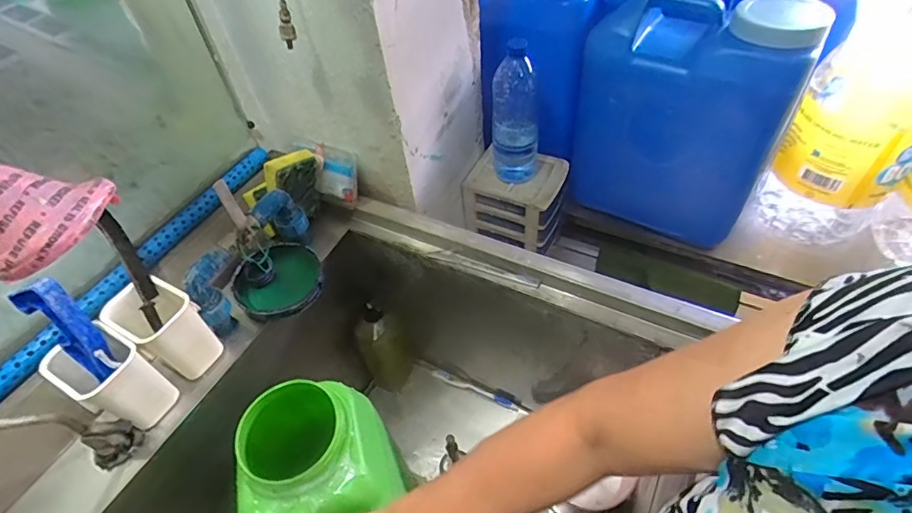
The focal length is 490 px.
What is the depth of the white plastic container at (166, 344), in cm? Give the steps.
Edges: (120, 291), (216, 361)
Real size: about 14.4 cm
Size in pixels = sqrt((216 - 120)^2 + (361 - 291)^2) = 119 px
Distance = focal length * real size / size in pixels = 490 * 14.4 / 119 = 59.3 cm
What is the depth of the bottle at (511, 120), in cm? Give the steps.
Edges: (515, 38), (514, 183)
Real size: about 24.4 cm
Size in pixels = sqrt((515 - 514)^2 + (183 - 38)^2) = 145 px
Distance = focal length * real size / size in pixels = 490 * 24.4 / 145 = 82.5 cm
